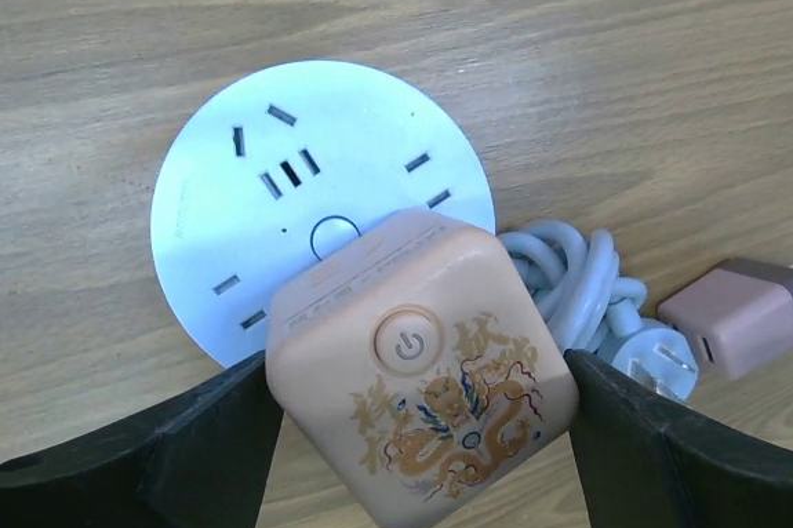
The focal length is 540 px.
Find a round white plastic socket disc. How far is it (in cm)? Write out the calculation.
Position in the image: (310, 149)
Edge pixels: (155, 264), (446, 115)
Size in the image = √((446 - 155)² + (264 - 115)²) = 327 px
Physical size ≈ 9.3 cm
Depth = focal length × physical size / size in the image = 540 × 9.3 / 327 = 15.4 cm
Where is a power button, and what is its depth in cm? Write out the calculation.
Position in the image: (408, 334)
Edge pixels: (375, 341), (440, 341)
Size in the image = 440 - 375 = 65 px
Physical size ≈ 1.4 cm
Depth = focal length × physical size / size in the image = 540 × 1.4 / 65 = 11.6 cm
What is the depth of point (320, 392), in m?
0.115
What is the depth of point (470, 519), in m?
0.228
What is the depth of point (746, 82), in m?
0.216
